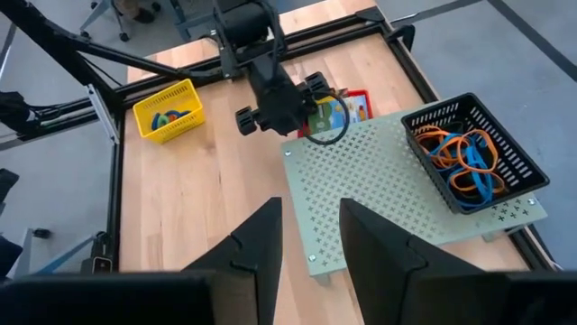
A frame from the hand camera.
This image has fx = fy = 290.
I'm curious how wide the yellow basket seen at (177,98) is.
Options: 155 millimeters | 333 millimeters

155 millimeters

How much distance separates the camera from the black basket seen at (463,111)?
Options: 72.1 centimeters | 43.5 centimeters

43.5 centimeters

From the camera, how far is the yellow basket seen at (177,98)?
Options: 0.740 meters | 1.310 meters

0.740 meters

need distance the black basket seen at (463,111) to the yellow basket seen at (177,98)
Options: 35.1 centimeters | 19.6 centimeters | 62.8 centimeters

62.8 centimeters

